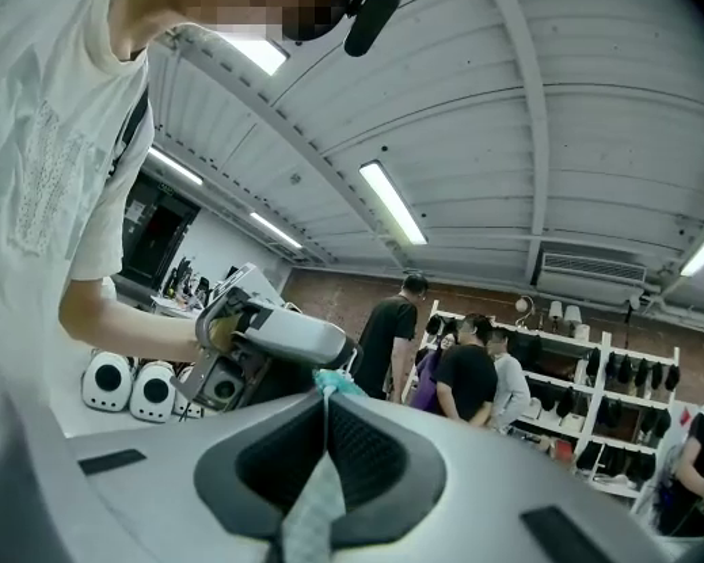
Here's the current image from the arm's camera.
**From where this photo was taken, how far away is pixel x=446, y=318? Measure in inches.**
95.4 in from the camera.

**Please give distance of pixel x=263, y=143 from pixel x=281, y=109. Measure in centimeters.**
approx 63.2 cm

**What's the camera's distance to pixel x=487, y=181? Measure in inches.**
That's 67.3 in.

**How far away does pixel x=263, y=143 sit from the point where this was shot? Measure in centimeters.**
216.2 cm, roughly.

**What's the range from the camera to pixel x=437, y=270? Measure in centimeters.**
Looks like 353.2 cm.

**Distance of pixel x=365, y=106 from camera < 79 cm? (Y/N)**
N

